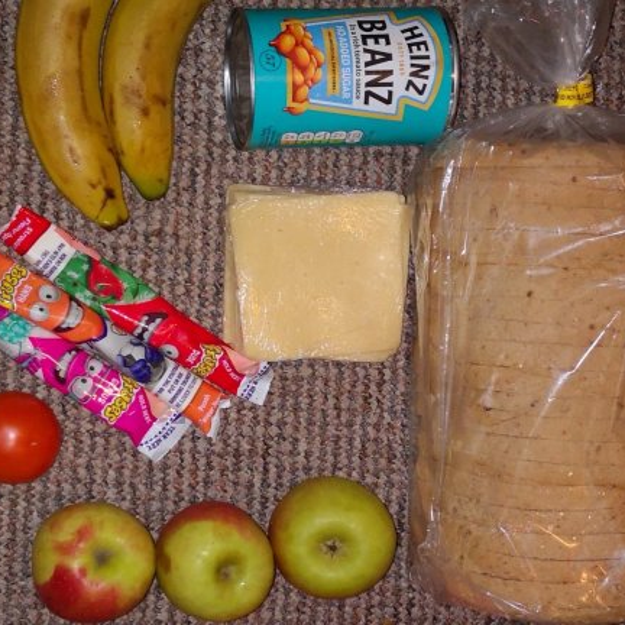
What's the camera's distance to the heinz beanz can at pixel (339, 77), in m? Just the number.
0.541
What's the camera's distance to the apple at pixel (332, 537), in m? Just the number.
0.565
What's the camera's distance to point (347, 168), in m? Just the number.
0.607
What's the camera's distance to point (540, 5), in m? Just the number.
0.566
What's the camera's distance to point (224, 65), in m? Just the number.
0.574
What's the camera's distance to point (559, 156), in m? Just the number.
0.522
